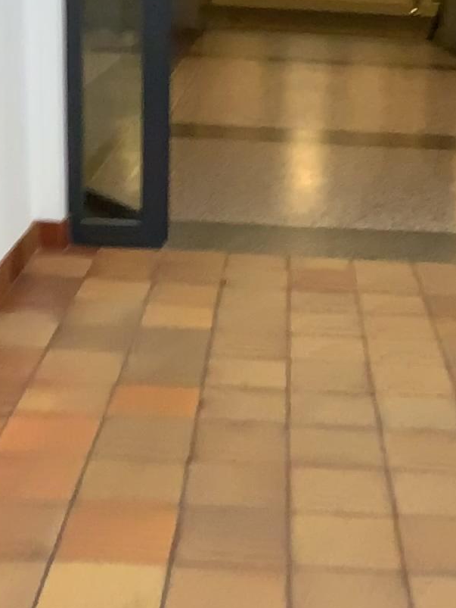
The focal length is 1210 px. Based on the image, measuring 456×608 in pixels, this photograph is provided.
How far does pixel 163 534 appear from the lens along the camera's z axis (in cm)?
273

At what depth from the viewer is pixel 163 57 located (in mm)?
4811

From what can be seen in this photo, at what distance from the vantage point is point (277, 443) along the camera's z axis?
3.19 m

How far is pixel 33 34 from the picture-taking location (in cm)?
454

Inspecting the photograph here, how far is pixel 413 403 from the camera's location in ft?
11.4

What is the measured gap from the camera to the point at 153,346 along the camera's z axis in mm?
3862

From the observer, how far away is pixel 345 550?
2.67 m

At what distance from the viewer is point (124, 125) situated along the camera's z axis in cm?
492

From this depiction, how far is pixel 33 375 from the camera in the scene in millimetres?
3597
